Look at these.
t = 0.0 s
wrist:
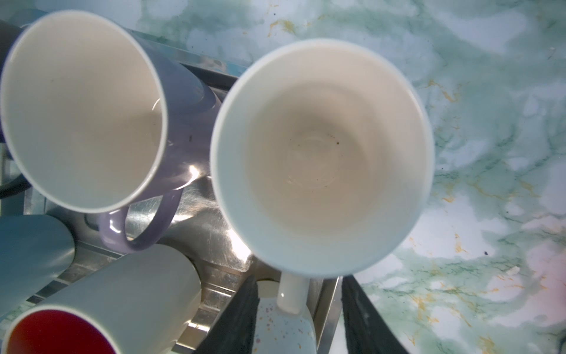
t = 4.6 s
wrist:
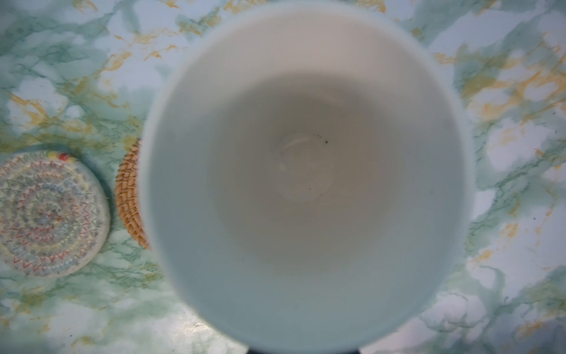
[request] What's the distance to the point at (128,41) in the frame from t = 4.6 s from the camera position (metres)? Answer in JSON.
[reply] {"estimate_m": 0.169}
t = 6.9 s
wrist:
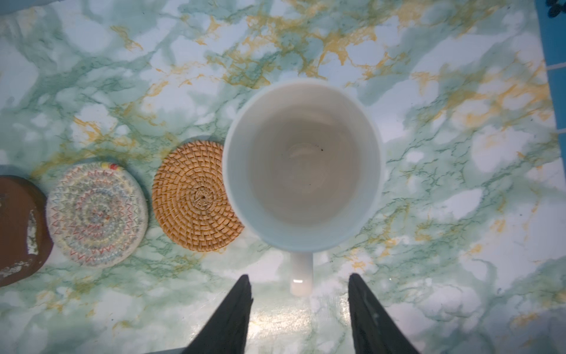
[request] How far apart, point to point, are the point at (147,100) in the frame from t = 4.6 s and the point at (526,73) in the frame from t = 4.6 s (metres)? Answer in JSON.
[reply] {"estimate_m": 0.337}
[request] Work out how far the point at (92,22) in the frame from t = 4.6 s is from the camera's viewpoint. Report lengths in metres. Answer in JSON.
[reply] {"estimate_m": 0.167}
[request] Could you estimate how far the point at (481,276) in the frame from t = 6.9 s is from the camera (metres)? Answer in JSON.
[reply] {"estimate_m": 0.202}
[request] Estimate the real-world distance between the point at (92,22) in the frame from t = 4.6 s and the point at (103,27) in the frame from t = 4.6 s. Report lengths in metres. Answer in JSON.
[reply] {"estimate_m": 0.010}
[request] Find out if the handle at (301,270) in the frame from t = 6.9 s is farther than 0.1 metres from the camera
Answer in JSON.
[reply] {"estimate": true}
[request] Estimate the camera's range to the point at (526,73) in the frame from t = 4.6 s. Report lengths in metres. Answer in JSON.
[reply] {"estimate_m": 0.176}
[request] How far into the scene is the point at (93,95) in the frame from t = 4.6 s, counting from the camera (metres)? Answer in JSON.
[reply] {"estimate_m": 0.170}
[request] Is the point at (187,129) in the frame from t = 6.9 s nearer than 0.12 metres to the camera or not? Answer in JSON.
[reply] {"estimate": false}
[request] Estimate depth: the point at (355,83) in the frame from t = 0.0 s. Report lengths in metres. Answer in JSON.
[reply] {"estimate_m": 0.078}
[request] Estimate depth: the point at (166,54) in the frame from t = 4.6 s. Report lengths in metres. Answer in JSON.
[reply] {"estimate_m": 0.170}
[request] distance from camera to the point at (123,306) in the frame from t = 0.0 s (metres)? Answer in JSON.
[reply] {"estimate_m": 0.126}
